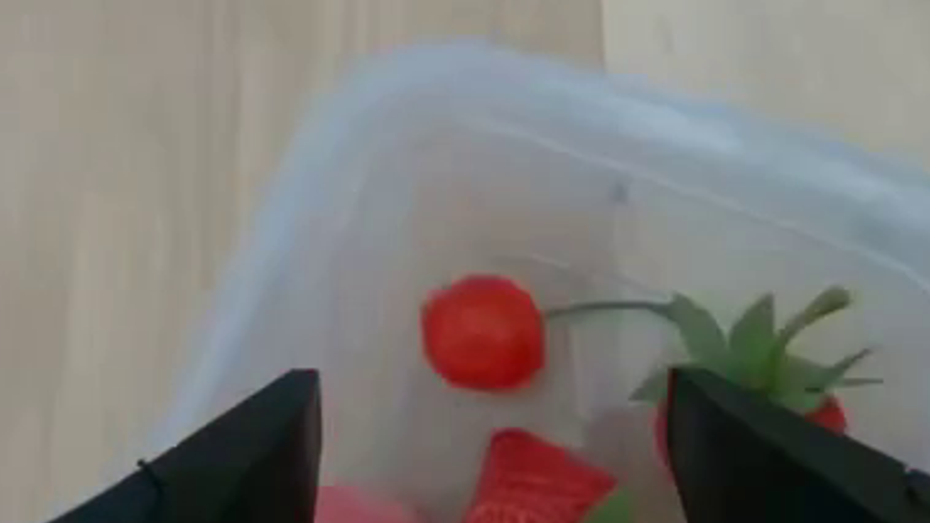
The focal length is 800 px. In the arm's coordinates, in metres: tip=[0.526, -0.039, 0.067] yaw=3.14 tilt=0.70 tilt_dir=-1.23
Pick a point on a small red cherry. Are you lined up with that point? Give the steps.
Small red cherry: at (482, 332)
Spot straight below the gripper: (538, 429)
Offset right in the picture ≈ -0.010 m
Offset up in the picture ≈ 0.018 m
Picture right, in the arm's axes = (cos(yaw), sin(yaw)) = (cos(3.14), sin(3.14)) = (-1.000, 0.002)
Picture up, in the arm's axes = (-sin(yaw), cos(yaw)) = (-0.002, -1.000)
Move = offset right · picture right + offset up · picture up = -0.010 · (-1.000, 0.002) + 0.018 · (-0.002, -1.000) = (0.010, -0.018) m
Target = tip + move = (0.526, -0.039) + (0.010, -0.018) = (0.536, -0.057) m
Distance to move = √(0.010² + (-0.018)²) = 0.021 m
Lined up (within 0.02 m)? 0.021 ≥ 0.02, so no
